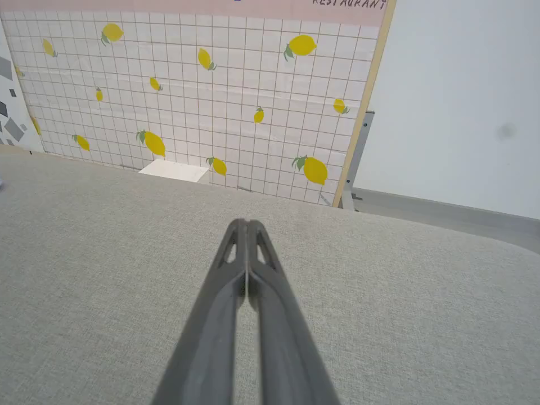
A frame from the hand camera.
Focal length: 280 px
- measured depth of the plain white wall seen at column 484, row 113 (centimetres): 96.0
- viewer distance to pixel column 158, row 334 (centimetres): 22.8
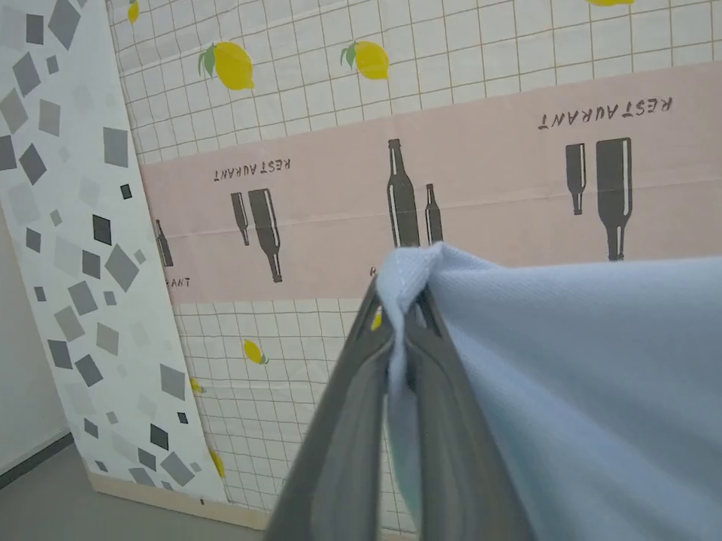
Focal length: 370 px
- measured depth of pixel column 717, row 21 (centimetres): 42.0
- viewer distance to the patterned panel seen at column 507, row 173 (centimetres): 55.0
